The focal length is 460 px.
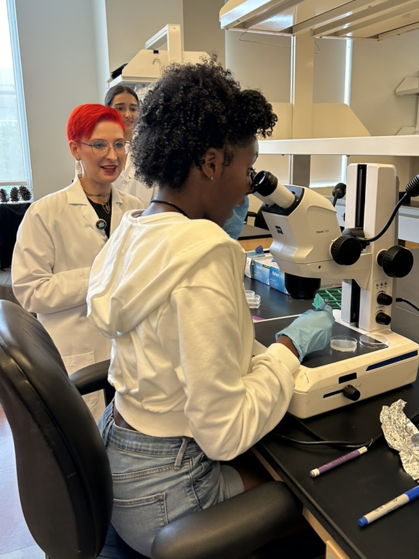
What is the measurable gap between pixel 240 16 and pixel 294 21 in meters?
0.21

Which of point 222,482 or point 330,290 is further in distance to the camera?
point 330,290

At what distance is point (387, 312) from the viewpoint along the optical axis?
1.01 meters

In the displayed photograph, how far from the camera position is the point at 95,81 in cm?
332

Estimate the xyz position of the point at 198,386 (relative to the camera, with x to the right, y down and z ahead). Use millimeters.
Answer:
(-15, 146, 638)

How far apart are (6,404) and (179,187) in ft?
1.40

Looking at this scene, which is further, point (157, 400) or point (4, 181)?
point (4, 181)

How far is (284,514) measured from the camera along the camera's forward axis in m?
0.68

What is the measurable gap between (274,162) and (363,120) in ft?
3.53

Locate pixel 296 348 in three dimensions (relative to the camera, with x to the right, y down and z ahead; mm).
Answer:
(161, 127, 862)

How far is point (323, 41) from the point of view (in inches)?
155

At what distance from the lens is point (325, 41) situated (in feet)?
12.9

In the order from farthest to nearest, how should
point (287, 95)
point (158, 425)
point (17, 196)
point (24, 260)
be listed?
point (287, 95)
point (17, 196)
point (24, 260)
point (158, 425)

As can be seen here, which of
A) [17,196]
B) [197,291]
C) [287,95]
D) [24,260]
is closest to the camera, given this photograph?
[197,291]

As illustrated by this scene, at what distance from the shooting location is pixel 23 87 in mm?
3163

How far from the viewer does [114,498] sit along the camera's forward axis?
2.59ft

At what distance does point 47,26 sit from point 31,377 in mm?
3261

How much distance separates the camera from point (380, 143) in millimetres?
956

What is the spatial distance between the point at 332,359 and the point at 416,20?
111cm

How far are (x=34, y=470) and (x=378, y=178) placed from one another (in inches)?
32.4

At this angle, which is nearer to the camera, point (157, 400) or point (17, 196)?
point (157, 400)

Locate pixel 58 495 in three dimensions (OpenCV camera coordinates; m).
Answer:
(-0.22, 0.32, 0.69)

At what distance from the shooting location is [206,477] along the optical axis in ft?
2.57
